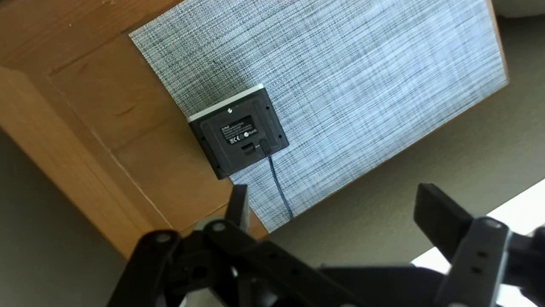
Q1. Is the spot at (522, 225) in front of the spot at (509, 66), as seen from the camera? (yes/no)
A1. yes

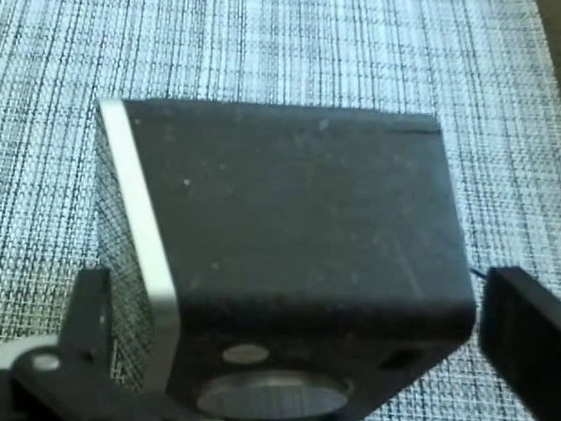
Q2. Is the spot at (199, 237) in front of the spot at (356, 97), as seen from the camera? (yes/no)
A2. yes

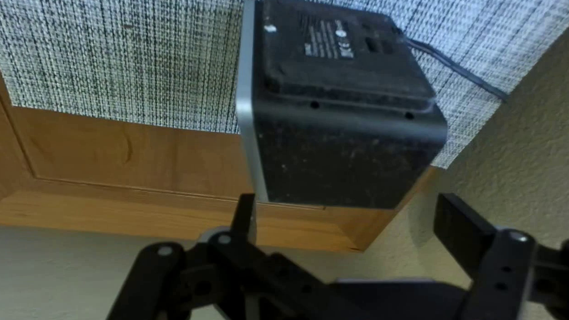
Q3. Is the wall near (519, 141) in front of the woven mat near (126, 73), as seen from the camera? (yes/no)
A3. no

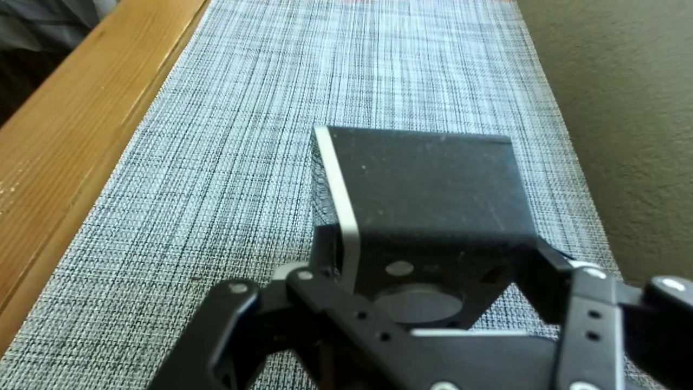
Q4. Is the spot at (387, 52) in front of the spot at (662, 281), as seen from the camera? (yes/no)
A4. no

